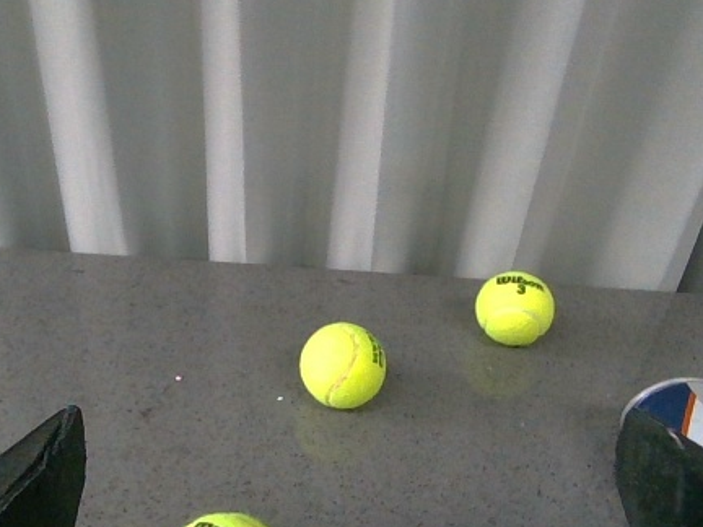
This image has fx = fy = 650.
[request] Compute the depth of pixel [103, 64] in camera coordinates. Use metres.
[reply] 0.592 metres
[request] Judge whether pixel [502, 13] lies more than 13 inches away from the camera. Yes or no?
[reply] Yes
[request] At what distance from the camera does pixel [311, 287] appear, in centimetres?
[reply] 67.4 centimetres
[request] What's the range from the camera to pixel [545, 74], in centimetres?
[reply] 61.7 centimetres
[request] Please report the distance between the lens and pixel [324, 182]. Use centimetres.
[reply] 67.5 centimetres
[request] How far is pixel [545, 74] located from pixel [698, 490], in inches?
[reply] 23.0 inches
